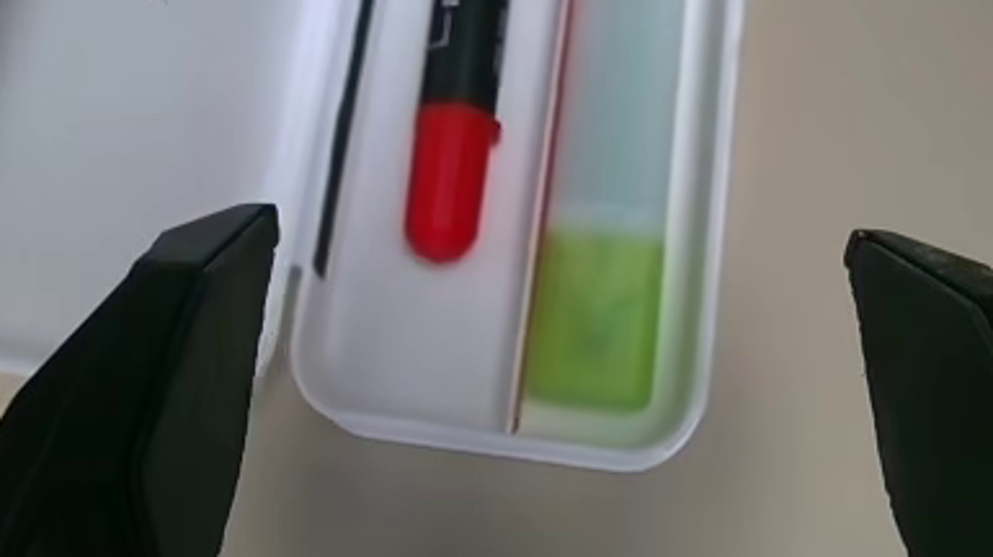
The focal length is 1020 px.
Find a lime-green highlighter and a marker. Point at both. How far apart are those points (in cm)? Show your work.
Lime-green highlighter: pixel (591, 333), depth ≈ 20.8 cm
Marker: pixel (455, 132), depth ≈ 22.1 cm
Gap across the image ≈ 5.1 cm
Depth gap = 22.1 - 20.8 = 1.3 cm
Total distance = √(gap across the image² + depth gap²) = √(5.1² + 1.3²) = 5.3 cm
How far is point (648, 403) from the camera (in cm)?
20.8
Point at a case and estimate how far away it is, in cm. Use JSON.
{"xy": [179, 3], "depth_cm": 19.9}
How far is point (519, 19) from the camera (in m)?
0.24
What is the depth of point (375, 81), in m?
0.24
